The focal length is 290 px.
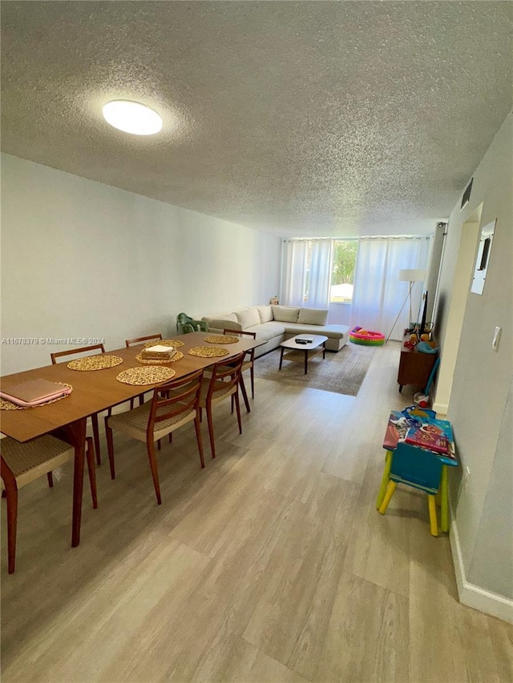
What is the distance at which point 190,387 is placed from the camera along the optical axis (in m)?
2.53

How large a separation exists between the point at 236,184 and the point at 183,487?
2.95 metres

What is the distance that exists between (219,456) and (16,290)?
2.41 meters

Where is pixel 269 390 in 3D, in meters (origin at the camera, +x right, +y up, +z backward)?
(0.17, -0.63, -3.71)

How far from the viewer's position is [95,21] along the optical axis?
111 cm

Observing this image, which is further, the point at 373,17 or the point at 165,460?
the point at 165,460

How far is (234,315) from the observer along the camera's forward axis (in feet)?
17.4

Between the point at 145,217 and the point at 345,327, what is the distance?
415cm

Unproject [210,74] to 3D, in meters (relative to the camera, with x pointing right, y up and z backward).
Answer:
(-0.22, 1.28, -1.38)

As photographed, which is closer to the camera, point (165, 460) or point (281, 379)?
point (165, 460)

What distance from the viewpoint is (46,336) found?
2.97 metres

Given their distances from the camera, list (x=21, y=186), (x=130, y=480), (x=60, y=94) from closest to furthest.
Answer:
1. (x=60, y=94)
2. (x=130, y=480)
3. (x=21, y=186)

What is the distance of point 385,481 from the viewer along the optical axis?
181 cm

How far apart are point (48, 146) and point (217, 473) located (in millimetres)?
2904

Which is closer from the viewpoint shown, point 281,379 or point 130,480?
point 130,480

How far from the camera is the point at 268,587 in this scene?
4.51 ft

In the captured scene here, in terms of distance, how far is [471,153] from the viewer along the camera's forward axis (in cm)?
209

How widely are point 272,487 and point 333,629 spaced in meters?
0.86

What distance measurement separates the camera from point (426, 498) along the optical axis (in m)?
1.97

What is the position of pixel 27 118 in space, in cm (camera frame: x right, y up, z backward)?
(-150, 146, -188)

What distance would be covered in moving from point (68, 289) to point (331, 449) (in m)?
3.11

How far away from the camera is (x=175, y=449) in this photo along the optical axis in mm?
2410

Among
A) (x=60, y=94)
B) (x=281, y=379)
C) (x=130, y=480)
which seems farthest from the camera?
(x=281, y=379)
